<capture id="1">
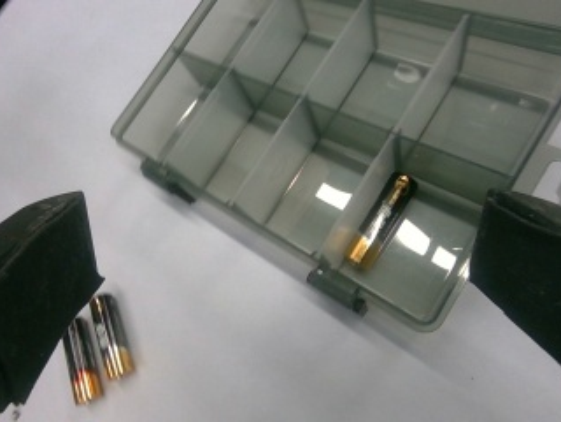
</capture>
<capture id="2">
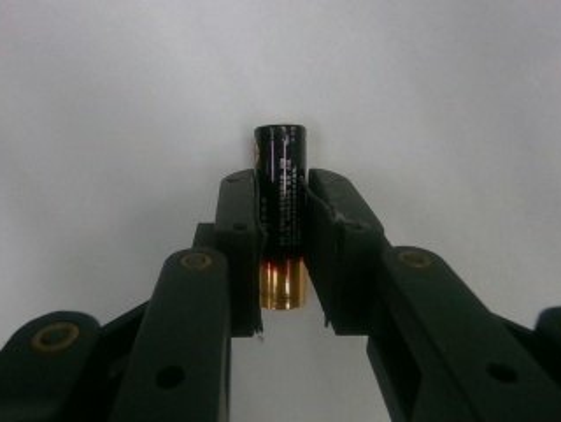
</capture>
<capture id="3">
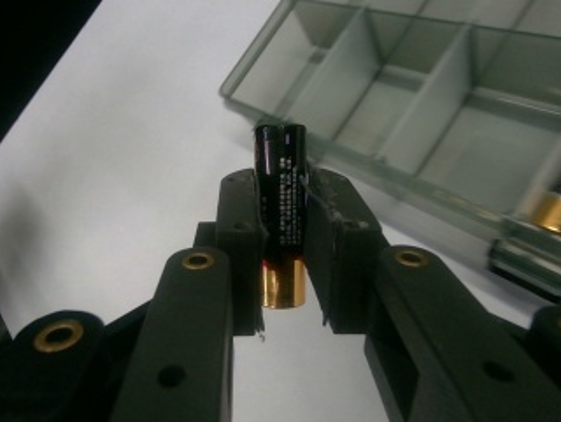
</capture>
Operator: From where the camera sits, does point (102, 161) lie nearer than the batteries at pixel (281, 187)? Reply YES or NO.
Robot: NO
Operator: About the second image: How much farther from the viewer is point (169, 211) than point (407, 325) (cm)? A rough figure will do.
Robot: approximately 5cm
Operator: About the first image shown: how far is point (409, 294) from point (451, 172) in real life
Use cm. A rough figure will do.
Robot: approximately 6cm
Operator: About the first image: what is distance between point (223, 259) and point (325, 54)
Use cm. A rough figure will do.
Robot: approximately 14cm
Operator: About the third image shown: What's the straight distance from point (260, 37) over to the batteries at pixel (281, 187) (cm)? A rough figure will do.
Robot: approximately 13cm
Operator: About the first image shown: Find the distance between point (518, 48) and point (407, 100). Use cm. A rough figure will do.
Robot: approximately 5cm
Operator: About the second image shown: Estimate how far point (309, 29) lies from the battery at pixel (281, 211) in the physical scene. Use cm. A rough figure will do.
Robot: approximately 5cm
